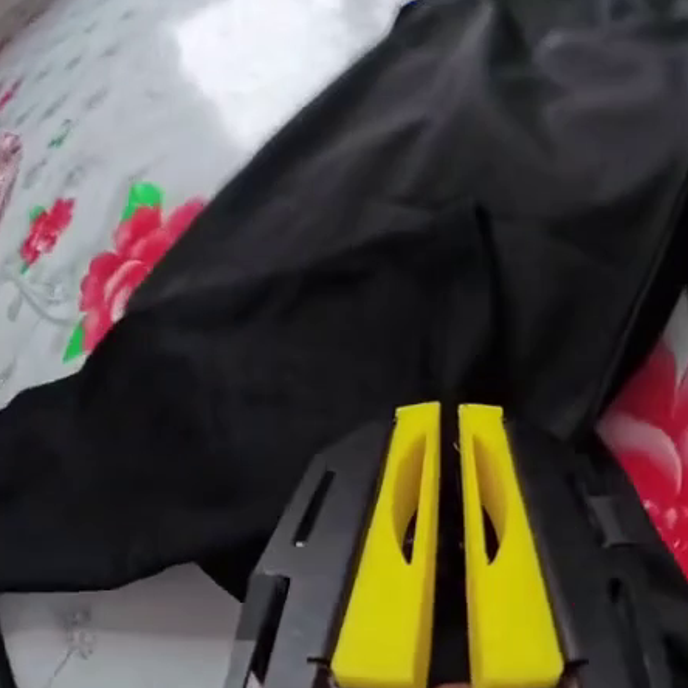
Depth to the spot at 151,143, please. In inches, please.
Maybe 20.1 inches.
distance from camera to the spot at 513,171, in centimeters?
Estimated at 28.4 centimeters.
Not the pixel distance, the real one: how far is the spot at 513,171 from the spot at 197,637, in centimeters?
It comes to 41.1 centimeters.
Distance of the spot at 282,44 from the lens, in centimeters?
Roughly 51.8 centimeters.
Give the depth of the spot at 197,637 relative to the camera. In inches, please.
Depth: 10.8 inches.
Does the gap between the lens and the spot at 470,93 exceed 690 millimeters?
no
